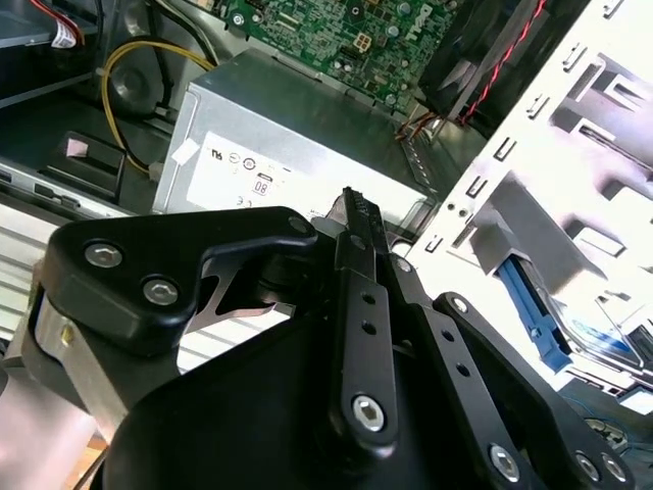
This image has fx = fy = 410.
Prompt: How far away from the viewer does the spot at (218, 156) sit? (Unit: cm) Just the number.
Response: 21.0

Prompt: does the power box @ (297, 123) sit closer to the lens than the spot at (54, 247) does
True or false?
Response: false

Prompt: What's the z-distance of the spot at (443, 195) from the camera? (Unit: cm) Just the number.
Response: 22.6

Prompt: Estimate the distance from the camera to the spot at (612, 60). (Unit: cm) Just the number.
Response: 31.1

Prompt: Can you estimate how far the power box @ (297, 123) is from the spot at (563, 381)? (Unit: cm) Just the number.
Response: 49.8

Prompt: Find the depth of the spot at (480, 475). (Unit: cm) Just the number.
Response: 6.2

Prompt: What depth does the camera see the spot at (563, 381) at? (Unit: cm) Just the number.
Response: 51.1

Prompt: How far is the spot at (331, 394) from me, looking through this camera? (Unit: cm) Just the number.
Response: 6.5

